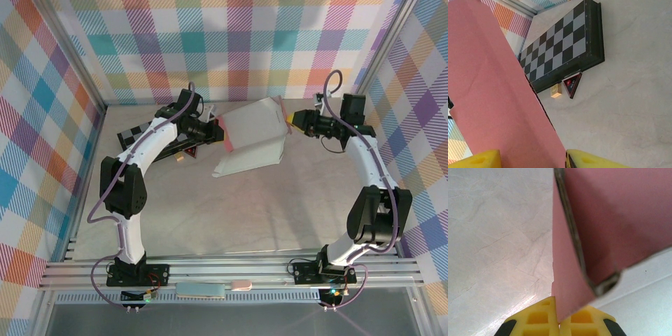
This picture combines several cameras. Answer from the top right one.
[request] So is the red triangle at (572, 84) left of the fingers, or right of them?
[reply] right
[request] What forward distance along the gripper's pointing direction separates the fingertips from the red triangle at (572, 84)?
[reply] about 39.1 cm
